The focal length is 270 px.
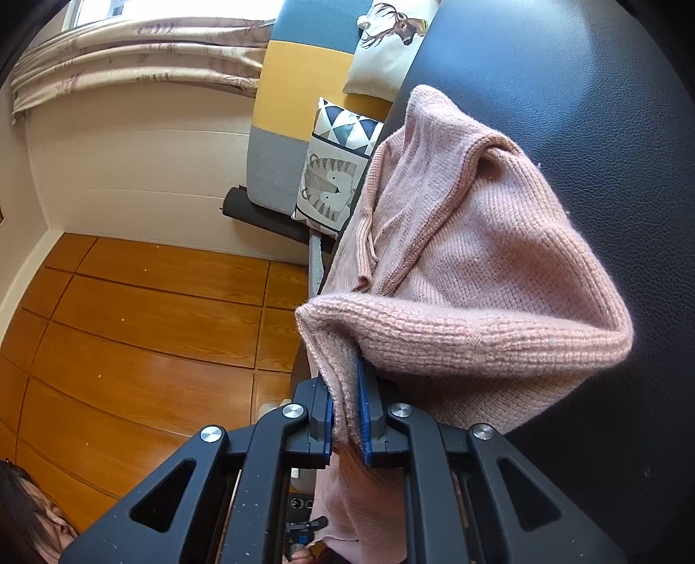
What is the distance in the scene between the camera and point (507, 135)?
13.4 cm

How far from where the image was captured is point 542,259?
0.257 ft

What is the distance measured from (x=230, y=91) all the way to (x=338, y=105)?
22.39 inches

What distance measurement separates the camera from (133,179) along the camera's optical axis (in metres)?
1.075

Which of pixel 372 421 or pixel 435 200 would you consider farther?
pixel 435 200

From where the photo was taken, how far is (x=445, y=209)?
0.378 ft

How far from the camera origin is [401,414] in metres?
0.073

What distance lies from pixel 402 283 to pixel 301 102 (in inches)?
35.76

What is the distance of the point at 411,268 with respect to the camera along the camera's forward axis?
13.4 centimetres

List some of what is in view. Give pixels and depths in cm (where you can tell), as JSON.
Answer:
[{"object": "deer-print pillow", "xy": [386, 39]}, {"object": "pink knit sweater", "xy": [478, 242], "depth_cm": 10.3}, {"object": "curtain", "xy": [143, 52]}, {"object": "striped cat", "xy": [334, 173], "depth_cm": 82.9}]

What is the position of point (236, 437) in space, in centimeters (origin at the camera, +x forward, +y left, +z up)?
(6.6, 3.2, -4.5)

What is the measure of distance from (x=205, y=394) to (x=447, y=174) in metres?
1.232

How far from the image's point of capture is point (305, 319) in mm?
103

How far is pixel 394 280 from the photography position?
139 millimetres

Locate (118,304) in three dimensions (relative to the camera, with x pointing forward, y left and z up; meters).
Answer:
(1.087, 1.245, -0.092)

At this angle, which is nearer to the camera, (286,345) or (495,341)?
(495,341)

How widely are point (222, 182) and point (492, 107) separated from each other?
1380mm
